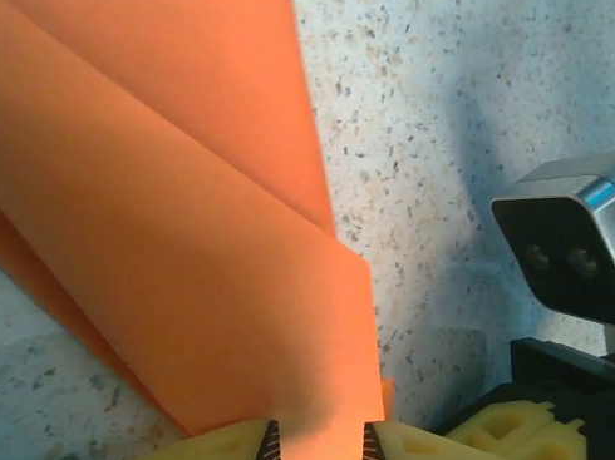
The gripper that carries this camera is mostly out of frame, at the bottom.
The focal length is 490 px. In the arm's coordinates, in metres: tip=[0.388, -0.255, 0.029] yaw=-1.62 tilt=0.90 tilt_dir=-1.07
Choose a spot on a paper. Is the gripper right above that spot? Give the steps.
Paper: pixel (165, 202)
Spot straight below the gripper: (284, 428)
Gap right in the picture ~ -0.026 m
Gap up in the picture ~ 0.045 m
Picture right, in the arm's axes = (cos(yaw), sin(yaw)) = (cos(-1.62), sin(-1.62)) = (-0.049, -0.999)
Picture up, in the arm's axes = (-sin(yaw), cos(yaw)) = (0.999, -0.049)
Move = gap right * picture right + gap up * picture up = -0.026 * (-0.049, -0.999) + 0.045 * (0.999, -0.049) = (0.046, 0.024) m
Goal = tip + move = (0.388, -0.255) + (0.046, 0.024) = (0.434, -0.231) m
Distance to move = sqrt(0.046**2 + 0.024**2) = 0.052 m
Lined up (within 0.02 m)? 0.052 >= 0.02, so no
